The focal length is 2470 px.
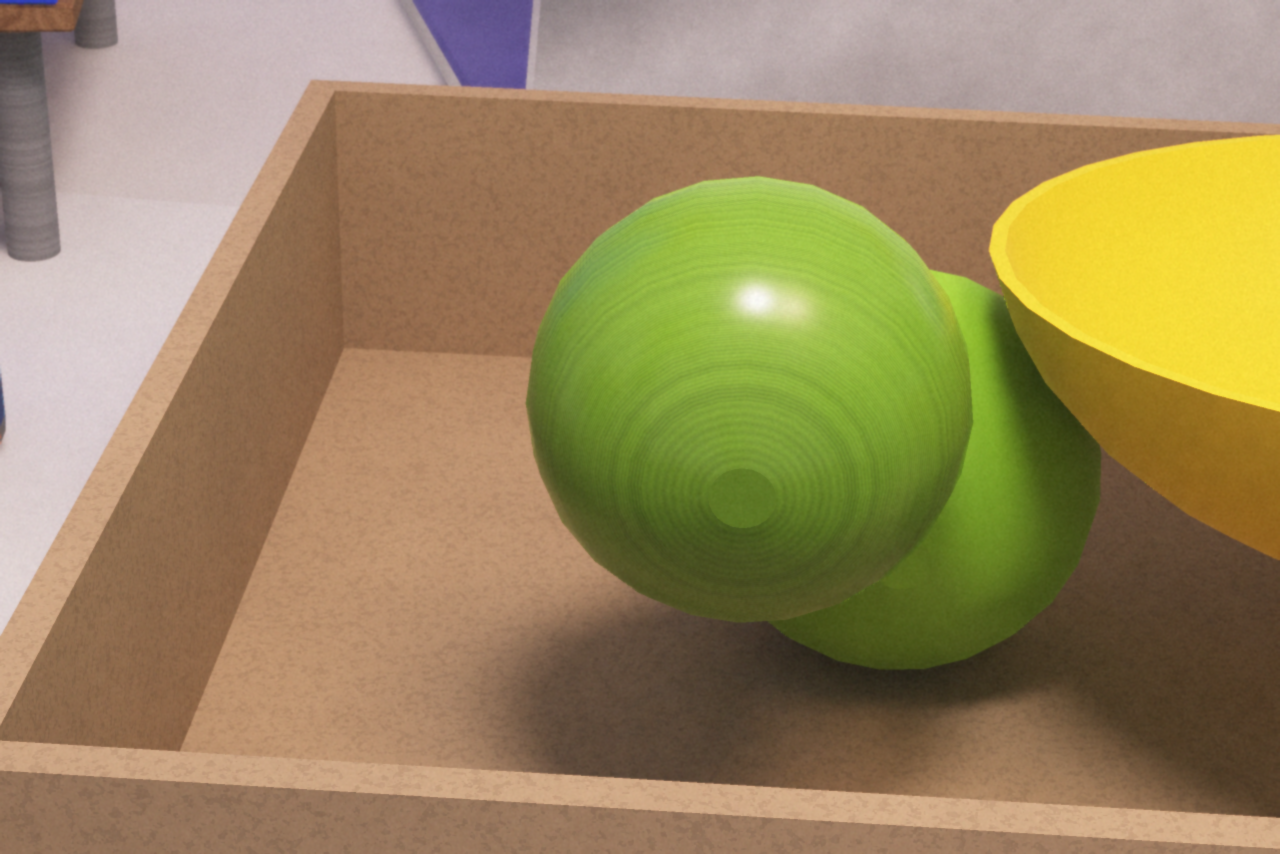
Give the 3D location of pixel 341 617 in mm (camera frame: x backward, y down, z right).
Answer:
(-537, 41, -65)

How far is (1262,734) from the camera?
0.506 metres

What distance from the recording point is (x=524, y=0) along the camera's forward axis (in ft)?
2.931

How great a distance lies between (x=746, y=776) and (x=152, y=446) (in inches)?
5.23

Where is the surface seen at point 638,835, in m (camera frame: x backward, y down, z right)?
(-0.360, 0.060, 0.000)

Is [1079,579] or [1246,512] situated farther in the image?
[1079,579]

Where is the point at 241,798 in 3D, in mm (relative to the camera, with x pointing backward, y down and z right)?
(-362, 55, -58)

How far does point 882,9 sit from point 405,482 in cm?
22.5

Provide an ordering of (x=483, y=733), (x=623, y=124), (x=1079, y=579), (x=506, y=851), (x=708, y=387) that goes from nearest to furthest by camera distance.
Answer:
(x=506, y=851)
(x=708, y=387)
(x=483, y=733)
(x=1079, y=579)
(x=623, y=124)

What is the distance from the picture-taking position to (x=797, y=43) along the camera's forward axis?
0.720 m

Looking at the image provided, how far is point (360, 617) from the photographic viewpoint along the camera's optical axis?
53.7cm

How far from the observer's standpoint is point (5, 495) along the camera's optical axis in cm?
58.7

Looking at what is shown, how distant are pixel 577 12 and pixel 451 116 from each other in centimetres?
8.5

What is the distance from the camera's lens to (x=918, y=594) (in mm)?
485

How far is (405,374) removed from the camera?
2.108ft

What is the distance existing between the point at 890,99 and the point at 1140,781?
30.6cm

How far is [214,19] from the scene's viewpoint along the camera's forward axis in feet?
2.966

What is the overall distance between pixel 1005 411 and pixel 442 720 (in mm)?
130

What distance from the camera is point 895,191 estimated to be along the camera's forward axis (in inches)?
24.57

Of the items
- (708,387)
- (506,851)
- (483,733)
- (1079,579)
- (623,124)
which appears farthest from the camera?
(623,124)

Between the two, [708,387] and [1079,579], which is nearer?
[708,387]

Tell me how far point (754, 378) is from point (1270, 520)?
0.094 metres
